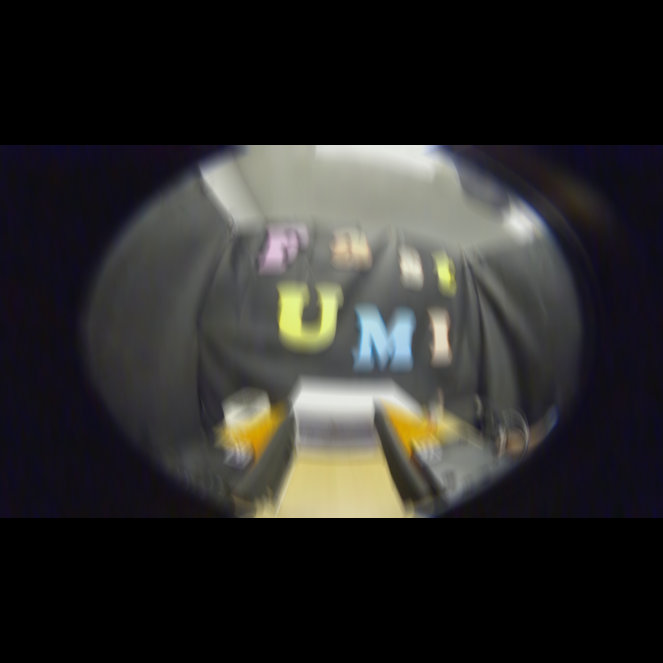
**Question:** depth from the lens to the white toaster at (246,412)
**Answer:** 50.5 centimetres

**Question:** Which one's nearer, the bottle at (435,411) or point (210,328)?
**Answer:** the bottle at (435,411)

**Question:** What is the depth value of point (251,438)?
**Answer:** 8.0 centimetres

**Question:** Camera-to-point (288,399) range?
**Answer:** 81.1 centimetres

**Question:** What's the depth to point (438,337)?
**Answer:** 90.1 centimetres

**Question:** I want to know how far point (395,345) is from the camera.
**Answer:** 90.2 centimetres

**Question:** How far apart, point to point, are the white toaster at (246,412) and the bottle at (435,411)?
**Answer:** 83.6 centimetres

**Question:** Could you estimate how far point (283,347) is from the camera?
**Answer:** 83.3 centimetres

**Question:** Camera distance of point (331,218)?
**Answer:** 182.9 centimetres

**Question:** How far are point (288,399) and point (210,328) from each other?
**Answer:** 63.5 centimetres

